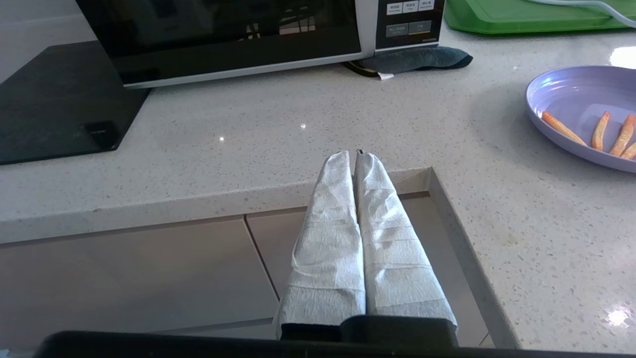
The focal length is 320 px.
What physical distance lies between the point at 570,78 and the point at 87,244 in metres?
0.64

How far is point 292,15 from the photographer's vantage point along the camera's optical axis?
429mm

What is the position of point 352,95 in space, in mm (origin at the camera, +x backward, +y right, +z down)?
(-458, 48, -121)

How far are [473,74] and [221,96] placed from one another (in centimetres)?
38.0

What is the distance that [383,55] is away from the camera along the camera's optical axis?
1.574 ft

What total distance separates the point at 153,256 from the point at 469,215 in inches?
14.51

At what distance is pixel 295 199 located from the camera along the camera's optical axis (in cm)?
35.4

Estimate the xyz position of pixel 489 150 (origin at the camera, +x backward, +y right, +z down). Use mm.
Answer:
(-350, 189, -33)

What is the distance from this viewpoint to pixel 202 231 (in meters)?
0.38

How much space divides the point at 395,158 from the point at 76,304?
497 millimetres

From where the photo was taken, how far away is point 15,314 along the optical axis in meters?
0.47

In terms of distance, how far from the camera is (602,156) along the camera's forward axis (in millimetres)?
295

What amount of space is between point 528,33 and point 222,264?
2.065 ft

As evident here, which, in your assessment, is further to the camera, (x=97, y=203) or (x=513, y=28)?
(x=513, y=28)

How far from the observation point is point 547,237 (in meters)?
0.27

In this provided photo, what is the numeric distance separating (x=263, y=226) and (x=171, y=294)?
21.0 cm

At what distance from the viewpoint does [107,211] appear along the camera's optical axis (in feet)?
1.14

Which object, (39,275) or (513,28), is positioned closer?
(39,275)

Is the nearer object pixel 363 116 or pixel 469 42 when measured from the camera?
pixel 363 116

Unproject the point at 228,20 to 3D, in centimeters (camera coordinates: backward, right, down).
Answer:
(-42.7, -12.2, -21.5)

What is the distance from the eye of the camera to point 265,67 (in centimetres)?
47.3
